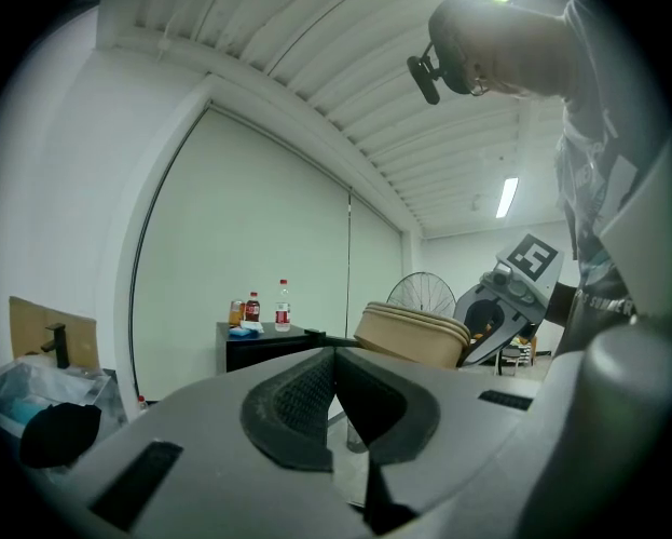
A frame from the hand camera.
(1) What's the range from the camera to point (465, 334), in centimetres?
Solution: I'd estimate 15.4 centimetres.
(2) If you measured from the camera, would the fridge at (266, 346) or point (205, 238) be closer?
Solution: The fridge at (266, 346) is closest.
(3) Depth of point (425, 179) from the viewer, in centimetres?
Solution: Depth: 204.3 centimetres.
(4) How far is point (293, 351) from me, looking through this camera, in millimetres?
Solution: I'd say 567 millimetres.
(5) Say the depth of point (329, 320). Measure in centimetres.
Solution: The camera is 148.2 centimetres from point (329, 320).
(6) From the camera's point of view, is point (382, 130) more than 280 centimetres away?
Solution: no
